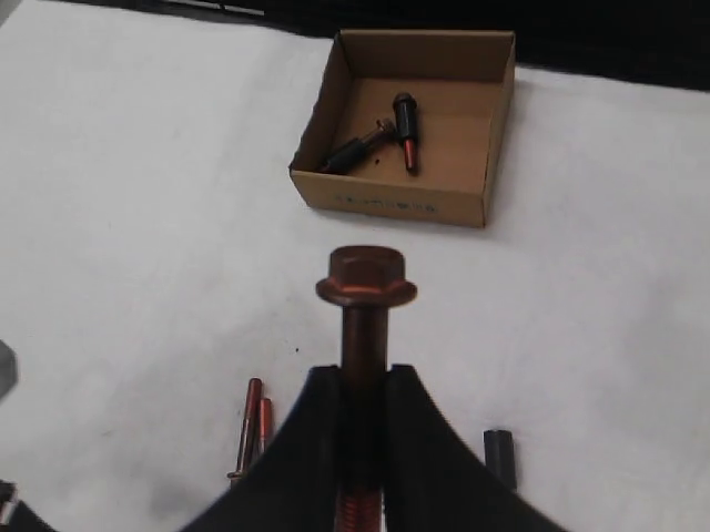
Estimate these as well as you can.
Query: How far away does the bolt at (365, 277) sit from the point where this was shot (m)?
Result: 0.100 metres
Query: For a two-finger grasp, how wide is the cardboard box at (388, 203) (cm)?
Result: 15.2 centimetres
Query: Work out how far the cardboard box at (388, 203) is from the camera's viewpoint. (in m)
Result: 0.422 metres
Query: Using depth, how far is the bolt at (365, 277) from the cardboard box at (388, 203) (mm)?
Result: 324 millimetres
